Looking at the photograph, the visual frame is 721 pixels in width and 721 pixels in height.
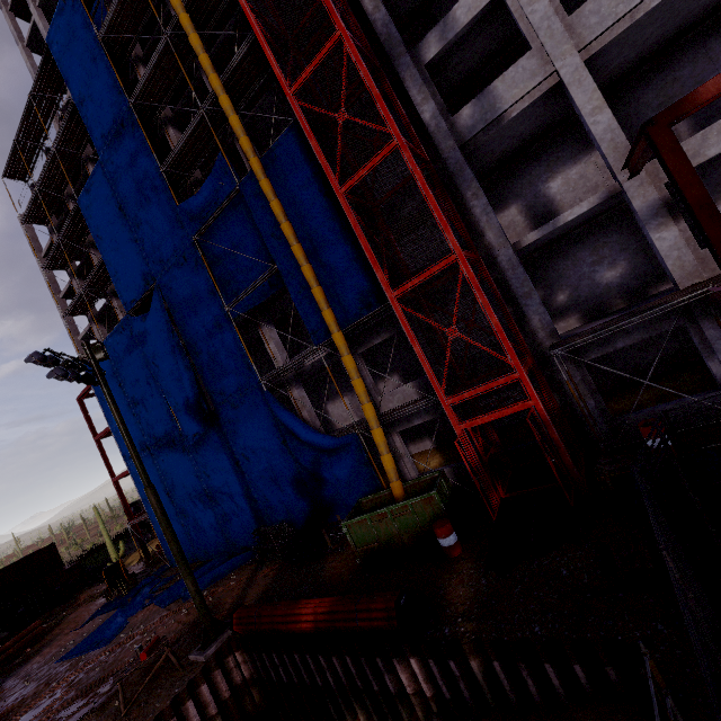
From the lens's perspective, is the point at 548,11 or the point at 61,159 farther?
the point at 61,159

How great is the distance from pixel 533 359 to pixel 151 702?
16087 mm

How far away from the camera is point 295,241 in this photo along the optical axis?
1447 cm

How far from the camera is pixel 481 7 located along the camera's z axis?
11891 millimetres

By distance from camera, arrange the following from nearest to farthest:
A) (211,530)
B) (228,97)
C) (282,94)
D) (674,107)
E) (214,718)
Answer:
(674,107) → (214,718) → (228,97) → (282,94) → (211,530)

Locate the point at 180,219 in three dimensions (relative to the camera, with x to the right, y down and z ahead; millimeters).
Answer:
(-9096, -7157, 18250)

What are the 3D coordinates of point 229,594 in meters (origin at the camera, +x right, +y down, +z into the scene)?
(-5.77, 10.28, 15.85)

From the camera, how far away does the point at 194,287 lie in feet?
61.4

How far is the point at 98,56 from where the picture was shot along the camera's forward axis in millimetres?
19109

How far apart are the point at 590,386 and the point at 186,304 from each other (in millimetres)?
18948

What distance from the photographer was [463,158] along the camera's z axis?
42.2ft

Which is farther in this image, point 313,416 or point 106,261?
point 106,261

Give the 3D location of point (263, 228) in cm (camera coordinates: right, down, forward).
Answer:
(-426, -578, 1574)

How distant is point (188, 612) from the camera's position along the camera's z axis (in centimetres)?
1605

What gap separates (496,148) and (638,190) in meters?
5.34

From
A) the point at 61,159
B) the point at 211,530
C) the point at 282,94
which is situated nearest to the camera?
the point at 282,94

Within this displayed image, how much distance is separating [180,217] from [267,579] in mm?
17571

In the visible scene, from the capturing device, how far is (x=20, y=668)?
19734 millimetres

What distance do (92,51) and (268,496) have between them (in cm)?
2545

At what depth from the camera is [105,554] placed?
40.2 m

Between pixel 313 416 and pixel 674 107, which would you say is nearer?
pixel 674 107

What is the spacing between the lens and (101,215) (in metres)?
21.7

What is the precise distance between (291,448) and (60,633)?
2101 centimetres
